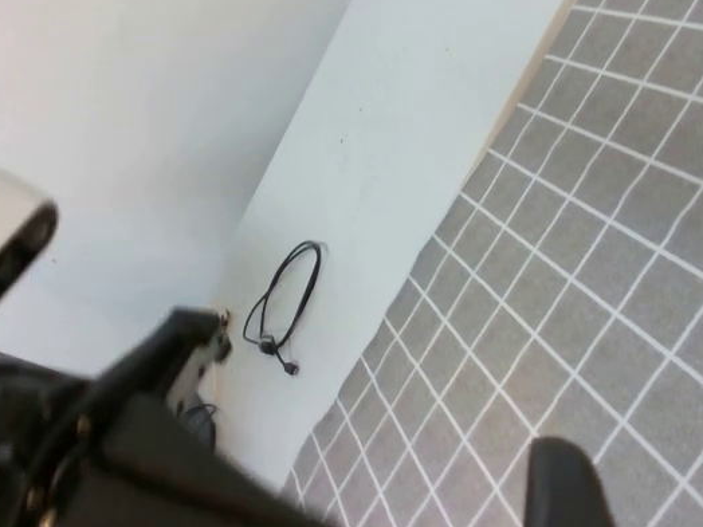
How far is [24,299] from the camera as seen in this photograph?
1.207 meters

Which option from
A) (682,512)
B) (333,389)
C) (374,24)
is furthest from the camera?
(374,24)

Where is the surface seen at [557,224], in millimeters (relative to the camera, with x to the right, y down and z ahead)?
(133, -25, 525)

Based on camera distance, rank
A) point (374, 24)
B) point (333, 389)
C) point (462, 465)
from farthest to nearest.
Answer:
point (374, 24)
point (333, 389)
point (462, 465)

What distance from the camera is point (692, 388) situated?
37.6cm

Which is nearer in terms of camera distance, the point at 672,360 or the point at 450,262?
the point at 672,360

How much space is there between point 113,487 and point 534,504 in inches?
5.82

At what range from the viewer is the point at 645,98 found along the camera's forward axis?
1.644 ft

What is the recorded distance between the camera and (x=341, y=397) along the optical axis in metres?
0.700

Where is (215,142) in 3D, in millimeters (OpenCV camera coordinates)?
(-199, -177, 1200)

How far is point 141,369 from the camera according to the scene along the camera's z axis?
0.266 metres

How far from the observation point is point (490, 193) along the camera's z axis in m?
0.618

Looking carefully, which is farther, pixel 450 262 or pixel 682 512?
pixel 450 262

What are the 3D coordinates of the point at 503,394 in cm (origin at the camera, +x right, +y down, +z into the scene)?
(9.4, 8.1, 50.0)

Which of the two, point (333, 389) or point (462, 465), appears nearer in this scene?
point (462, 465)

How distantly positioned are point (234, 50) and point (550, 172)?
709mm

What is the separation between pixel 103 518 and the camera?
0.678ft

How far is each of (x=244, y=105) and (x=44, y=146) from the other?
0.279m

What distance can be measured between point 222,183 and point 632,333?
0.884m

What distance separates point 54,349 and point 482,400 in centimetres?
92.1

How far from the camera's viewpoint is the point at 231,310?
1108 millimetres

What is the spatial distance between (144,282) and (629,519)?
38.73 inches

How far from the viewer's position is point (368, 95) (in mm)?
967
